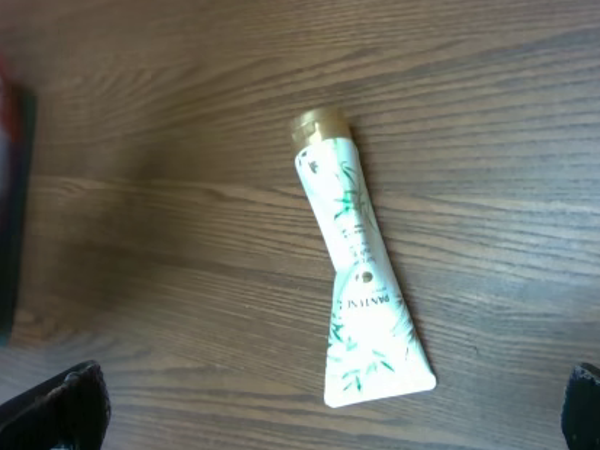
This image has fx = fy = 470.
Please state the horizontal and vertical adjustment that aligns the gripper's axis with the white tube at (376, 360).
2.9 cm right / 15.0 cm down
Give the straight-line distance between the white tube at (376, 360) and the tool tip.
23.3 cm
